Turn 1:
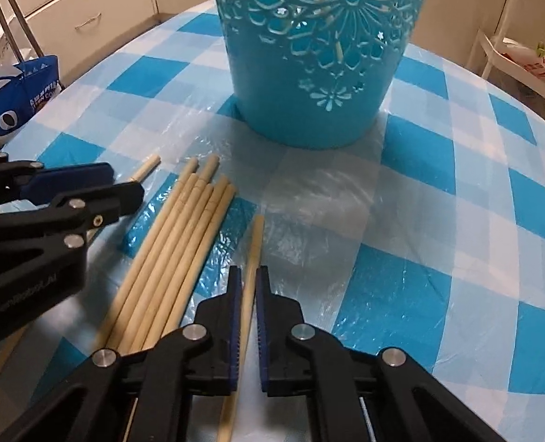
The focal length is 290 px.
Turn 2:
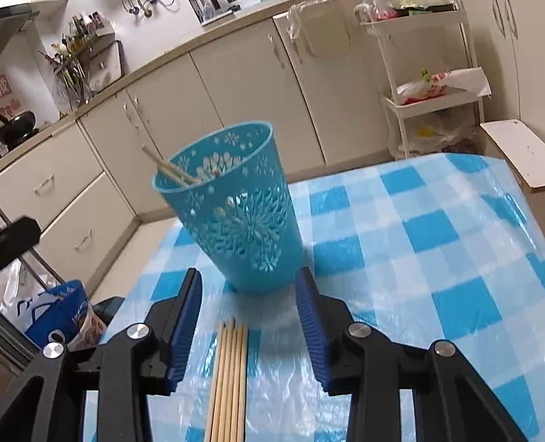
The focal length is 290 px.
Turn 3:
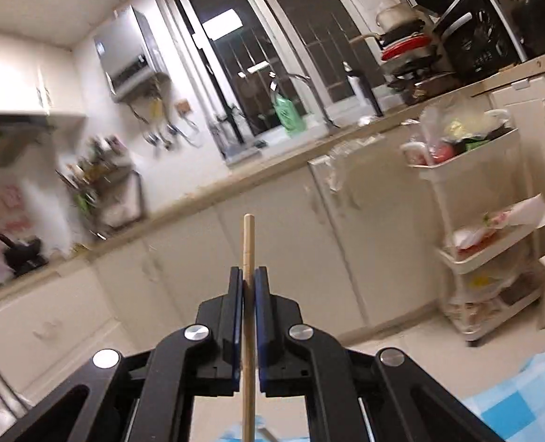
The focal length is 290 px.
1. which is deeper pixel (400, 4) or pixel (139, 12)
Of pixel (400, 4) and pixel (139, 12), the camera is farther from pixel (139, 12).
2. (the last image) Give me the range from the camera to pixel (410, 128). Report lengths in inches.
In camera coordinates, pixel (410, 128) has a depth of 30.0 inches.
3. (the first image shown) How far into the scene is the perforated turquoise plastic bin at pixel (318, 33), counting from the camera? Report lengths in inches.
Relative to the camera, the perforated turquoise plastic bin at pixel (318, 33) sits at a depth of 3.9 inches.
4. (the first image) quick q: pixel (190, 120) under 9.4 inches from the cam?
Yes.
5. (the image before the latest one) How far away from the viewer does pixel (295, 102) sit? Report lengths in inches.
Looking through the camera, pixel (295, 102) is about 42.5 inches away.
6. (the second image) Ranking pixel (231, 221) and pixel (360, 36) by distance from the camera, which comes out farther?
Of pixel (231, 221) and pixel (360, 36), the one sitting further away is pixel (360, 36).
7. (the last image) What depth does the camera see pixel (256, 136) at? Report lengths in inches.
Looking through the camera, pixel (256, 136) is about 62.7 inches away.
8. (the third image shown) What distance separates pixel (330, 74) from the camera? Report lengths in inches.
The z-distance from the camera to pixel (330, 74) is 57.2 inches.
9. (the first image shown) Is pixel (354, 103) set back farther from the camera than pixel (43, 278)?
Yes.
